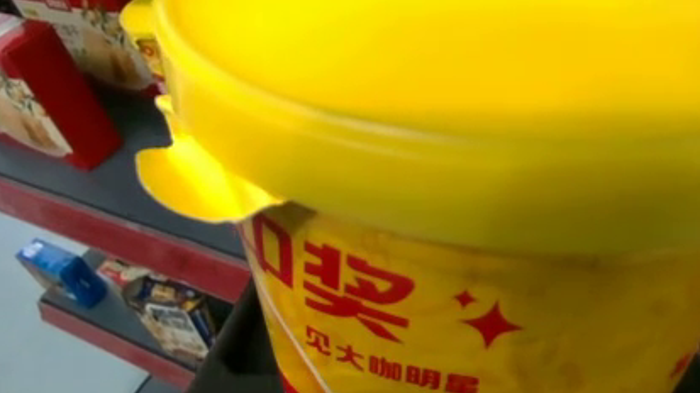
Tell me if the surface at (46, 60) is nearer to the camera than 110 cm.
Answer: Yes
Depth-wise, which is further back, the surface at (116, 387) or the surface at (51, 60)? Tell me briefly.
Answer: It would be the surface at (116, 387).
I'm trying to tell which is farther from the camera, the surface at (144, 221) or the surface at (27, 359). Tell me briefly.
Answer: The surface at (27, 359) is farther.
